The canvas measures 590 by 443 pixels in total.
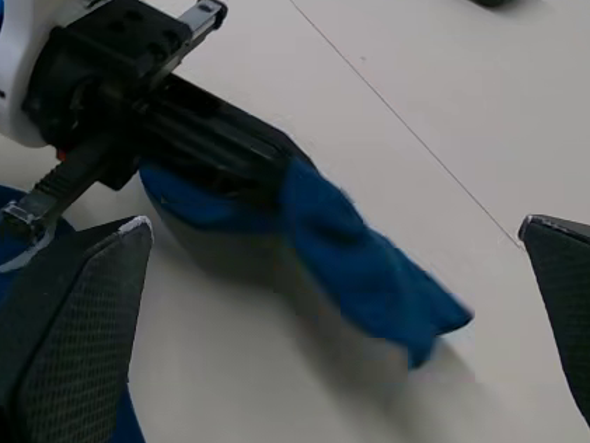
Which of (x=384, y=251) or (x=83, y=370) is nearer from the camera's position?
(x=83, y=370)

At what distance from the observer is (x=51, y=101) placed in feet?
0.583

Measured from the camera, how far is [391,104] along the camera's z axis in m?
0.383

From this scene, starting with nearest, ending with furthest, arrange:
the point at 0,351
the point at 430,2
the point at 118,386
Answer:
the point at 0,351
the point at 118,386
the point at 430,2

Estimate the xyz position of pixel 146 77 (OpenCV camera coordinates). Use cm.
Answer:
(-5.1, -4.9, 18.3)

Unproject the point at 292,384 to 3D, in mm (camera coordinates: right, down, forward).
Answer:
(-1, 66, 227)

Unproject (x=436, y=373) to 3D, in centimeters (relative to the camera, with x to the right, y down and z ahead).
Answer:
(6.1, 6.6, 24.4)

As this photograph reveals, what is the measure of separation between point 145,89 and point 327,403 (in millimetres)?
140

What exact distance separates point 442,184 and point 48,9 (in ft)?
0.793

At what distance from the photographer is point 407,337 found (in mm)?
194

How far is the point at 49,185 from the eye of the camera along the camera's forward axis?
17.6 centimetres

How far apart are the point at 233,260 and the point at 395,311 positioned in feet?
0.304

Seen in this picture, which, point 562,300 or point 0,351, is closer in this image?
point 0,351

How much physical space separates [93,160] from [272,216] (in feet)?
0.216

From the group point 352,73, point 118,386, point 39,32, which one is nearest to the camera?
point 118,386

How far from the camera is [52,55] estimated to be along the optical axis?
17.5cm

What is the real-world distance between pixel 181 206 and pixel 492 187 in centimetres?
19.9

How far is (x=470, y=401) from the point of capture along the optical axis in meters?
0.239

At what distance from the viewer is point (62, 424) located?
0.216ft

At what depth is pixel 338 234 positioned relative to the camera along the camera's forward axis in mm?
184

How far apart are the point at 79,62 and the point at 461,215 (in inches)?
8.87

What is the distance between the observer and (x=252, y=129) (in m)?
0.194

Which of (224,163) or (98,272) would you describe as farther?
(224,163)
